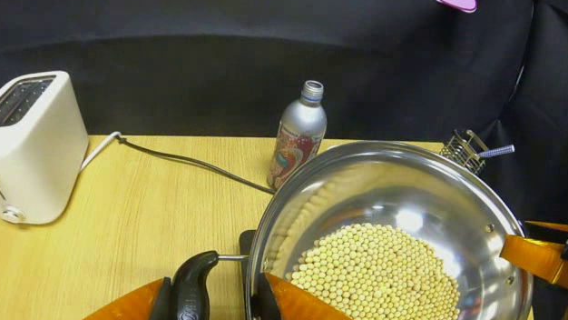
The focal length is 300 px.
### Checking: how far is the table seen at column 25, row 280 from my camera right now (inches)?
The table seen at column 25, row 280 is at a depth of 8.8 inches.

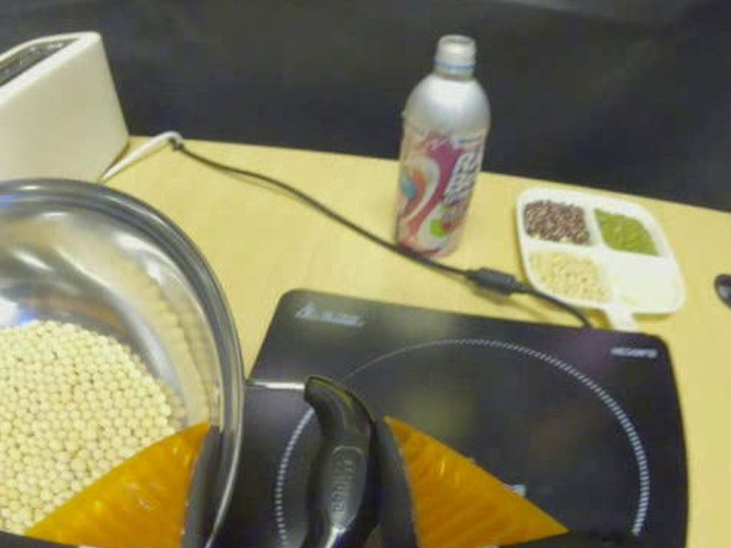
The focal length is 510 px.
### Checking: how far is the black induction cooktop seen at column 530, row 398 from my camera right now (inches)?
The black induction cooktop seen at column 530, row 398 is at a depth of 10.3 inches.

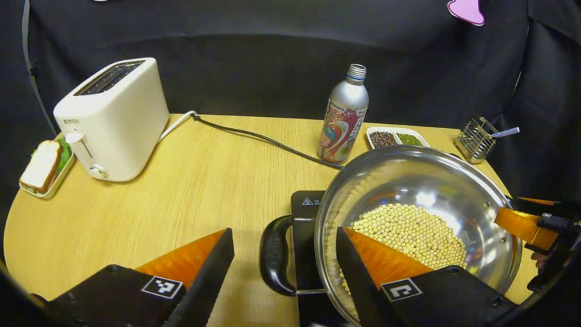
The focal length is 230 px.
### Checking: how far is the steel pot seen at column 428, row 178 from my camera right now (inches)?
The steel pot seen at column 428, row 178 is at a depth of 10.0 inches.

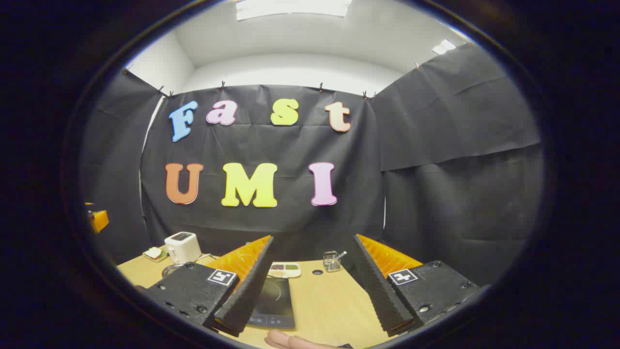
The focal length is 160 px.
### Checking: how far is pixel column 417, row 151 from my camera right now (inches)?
Pixel column 417, row 151 is at a depth of 28.9 inches.

